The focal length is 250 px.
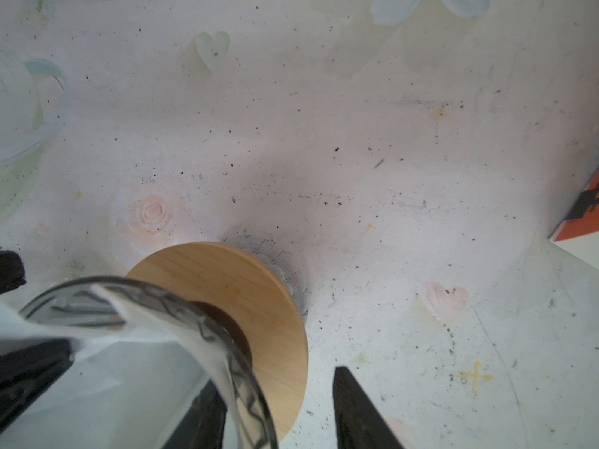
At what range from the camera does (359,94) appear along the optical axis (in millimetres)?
226

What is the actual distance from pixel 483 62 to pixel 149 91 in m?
0.294

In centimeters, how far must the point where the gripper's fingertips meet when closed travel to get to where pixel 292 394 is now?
4.6

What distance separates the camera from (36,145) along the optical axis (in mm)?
257

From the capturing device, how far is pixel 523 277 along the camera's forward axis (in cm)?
21.8

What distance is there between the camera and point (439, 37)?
22.0 cm

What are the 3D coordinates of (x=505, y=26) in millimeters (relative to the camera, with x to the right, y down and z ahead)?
(158, -143, 216)

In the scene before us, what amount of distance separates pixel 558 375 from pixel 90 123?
1.576ft

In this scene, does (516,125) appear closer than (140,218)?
Yes

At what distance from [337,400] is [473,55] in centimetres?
25.7

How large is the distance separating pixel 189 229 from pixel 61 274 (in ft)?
0.533

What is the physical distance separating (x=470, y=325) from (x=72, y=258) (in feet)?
1.307

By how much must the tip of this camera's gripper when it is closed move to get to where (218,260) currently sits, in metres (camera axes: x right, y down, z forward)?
(-0.035, -0.037, 0.038)

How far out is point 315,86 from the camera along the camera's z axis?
9.04 inches

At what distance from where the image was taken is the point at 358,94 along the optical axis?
0.226 metres

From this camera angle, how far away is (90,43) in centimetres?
24.9

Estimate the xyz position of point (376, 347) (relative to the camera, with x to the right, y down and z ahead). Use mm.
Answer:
(69, 105, 229)

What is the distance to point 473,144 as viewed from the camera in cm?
21.9

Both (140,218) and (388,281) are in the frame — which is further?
(140,218)

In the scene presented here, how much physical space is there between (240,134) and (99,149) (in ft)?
0.501

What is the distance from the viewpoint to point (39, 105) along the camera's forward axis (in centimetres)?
25.6

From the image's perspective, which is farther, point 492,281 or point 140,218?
point 140,218

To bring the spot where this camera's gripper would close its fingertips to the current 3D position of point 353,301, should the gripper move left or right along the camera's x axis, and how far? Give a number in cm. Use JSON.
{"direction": "right", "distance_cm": 5.6}

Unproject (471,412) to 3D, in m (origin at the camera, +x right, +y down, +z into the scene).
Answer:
(0.150, 0.154, 0.224)

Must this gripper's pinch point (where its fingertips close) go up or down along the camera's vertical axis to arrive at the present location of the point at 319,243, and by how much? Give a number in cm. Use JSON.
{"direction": "up", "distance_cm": 3.8}
